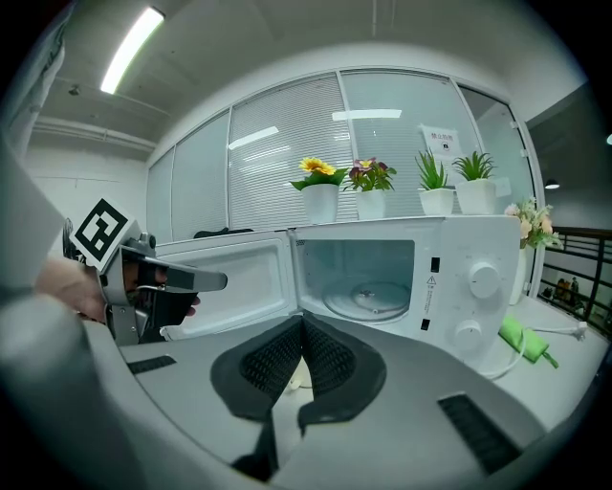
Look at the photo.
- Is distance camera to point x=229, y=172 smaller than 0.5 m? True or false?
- False
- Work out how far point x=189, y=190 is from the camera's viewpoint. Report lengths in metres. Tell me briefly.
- From the viewpoint of this photo, point x=189, y=190 is 1.307 m away.
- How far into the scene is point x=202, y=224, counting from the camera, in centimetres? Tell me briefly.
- Point x=202, y=224 sits 128.1 cm from the camera.
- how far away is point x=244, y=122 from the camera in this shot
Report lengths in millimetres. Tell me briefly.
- From where the picture was taken, point x=244, y=122 is about 1057 mm away.
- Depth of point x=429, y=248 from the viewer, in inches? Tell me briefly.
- Point x=429, y=248 is at a depth of 6.6 in.
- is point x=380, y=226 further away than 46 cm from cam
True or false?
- False
